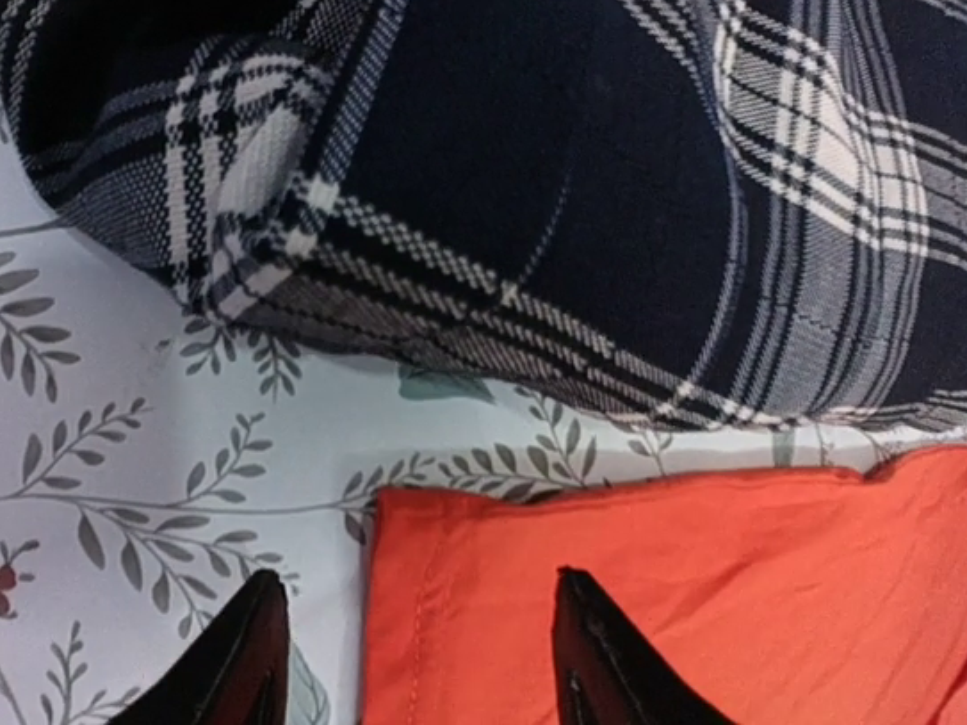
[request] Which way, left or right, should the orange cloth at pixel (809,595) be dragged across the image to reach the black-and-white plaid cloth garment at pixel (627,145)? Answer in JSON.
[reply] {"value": "left"}
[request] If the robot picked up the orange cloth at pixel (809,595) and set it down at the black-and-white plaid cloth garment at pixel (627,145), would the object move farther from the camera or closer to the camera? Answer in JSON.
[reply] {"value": "closer"}
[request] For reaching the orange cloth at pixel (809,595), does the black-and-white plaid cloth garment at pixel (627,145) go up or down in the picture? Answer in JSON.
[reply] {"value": "down"}
